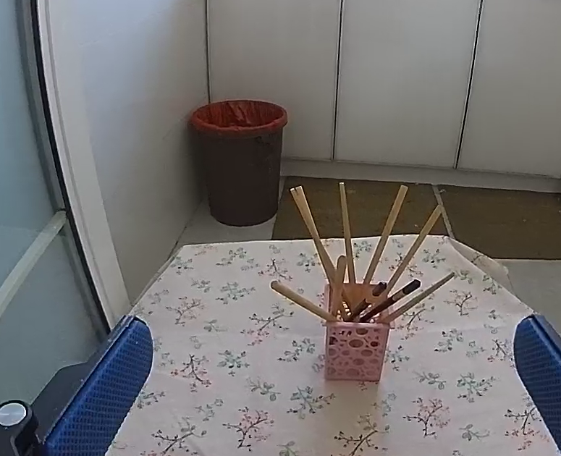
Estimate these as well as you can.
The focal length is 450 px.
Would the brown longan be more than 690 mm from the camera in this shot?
I can't see the brown longan here.
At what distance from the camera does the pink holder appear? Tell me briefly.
Maybe 488 mm.
